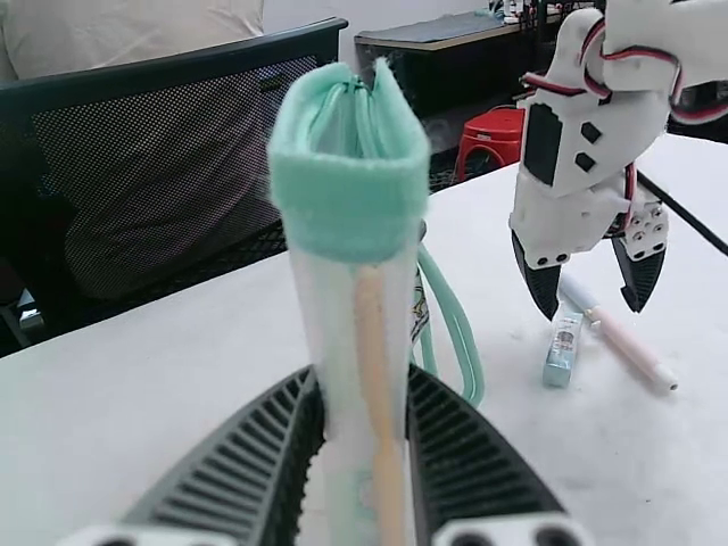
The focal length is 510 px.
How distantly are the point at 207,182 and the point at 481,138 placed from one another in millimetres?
1739

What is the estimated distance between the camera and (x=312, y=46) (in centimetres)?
71.5

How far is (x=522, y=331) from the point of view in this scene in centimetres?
38.1

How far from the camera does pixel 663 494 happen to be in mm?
253

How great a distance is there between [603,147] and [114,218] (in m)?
0.648

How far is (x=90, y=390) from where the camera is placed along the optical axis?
412 millimetres

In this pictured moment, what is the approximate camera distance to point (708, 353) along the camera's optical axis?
32.9 centimetres

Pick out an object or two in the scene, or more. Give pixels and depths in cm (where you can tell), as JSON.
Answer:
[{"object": "small tube", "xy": [560, 347], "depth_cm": 34.2}, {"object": "pouch", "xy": [347, 193]}, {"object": "pencil", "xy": [374, 398]}, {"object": "pen", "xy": [626, 342], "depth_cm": 34.3}]

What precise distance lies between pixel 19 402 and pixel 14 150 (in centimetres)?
33.6

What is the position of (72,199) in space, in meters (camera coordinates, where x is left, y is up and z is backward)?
(0.376, 0.094, -0.661)

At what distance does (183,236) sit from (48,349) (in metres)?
0.309

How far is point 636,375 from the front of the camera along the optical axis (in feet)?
1.061

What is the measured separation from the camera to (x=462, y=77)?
8.751ft

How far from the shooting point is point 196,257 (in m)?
0.780

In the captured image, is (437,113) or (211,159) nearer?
(211,159)

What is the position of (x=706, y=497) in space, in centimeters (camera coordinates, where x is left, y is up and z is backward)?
(-16.5, -10.9, -24.7)

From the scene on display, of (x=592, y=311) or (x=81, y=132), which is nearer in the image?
(x=592, y=311)
